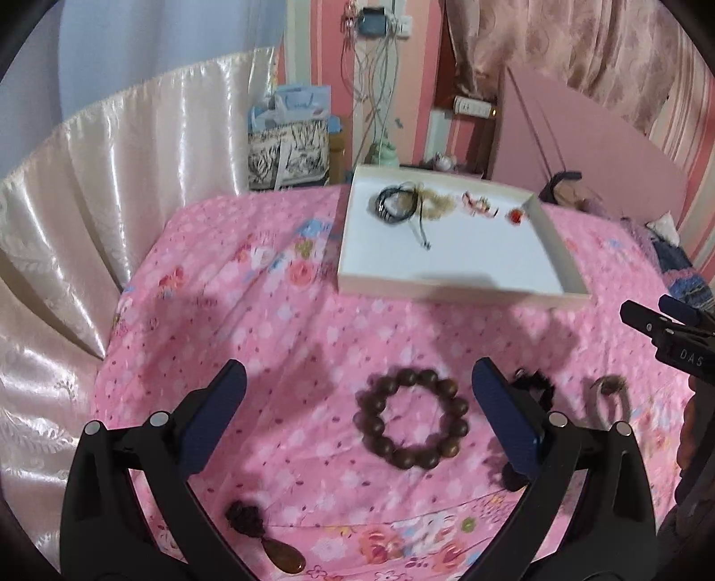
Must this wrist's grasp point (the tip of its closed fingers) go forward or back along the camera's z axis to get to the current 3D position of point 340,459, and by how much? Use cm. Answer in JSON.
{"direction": "forward", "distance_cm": 5.9}

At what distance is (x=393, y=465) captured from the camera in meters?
0.186

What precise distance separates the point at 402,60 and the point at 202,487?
112.5 centimetres

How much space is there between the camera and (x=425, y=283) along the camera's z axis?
0.269m

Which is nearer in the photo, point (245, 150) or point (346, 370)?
point (346, 370)

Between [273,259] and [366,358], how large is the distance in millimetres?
154

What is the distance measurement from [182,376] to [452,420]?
254 millimetres

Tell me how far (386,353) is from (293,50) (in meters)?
0.985

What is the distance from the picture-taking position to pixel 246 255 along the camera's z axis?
0.313 metres

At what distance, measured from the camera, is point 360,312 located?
28.2 centimetres

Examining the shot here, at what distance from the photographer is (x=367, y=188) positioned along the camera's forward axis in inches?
16.81

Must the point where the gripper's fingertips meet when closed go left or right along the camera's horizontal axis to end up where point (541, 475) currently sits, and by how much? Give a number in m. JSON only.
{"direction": "right", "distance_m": 0.045}

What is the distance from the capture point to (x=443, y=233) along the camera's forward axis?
1.206 feet

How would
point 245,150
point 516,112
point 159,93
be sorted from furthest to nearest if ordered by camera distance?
point 516,112, point 245,150, point 159,93

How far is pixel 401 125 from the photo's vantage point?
901 mm

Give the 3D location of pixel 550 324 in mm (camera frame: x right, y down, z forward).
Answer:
(237, 49, 276)

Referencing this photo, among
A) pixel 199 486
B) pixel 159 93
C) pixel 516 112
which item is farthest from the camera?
pixel 516 112

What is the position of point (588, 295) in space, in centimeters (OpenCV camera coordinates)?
(30.2, 1.3, 26.7)

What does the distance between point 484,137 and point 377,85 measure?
46.8 cm

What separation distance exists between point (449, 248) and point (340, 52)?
831 mm

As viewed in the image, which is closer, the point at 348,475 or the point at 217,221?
the point at 348,475

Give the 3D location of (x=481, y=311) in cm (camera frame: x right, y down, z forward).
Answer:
(13.9, 3.0, 28.7)

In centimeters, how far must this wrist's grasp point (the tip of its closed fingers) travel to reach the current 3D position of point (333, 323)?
14.2

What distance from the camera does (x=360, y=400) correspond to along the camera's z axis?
22.3 cm

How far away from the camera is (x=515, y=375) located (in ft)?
0.770

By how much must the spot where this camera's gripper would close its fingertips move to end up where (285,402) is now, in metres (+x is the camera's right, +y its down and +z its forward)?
(-0.060, 0.065, 0.083)

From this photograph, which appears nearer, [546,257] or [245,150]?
[546,257]
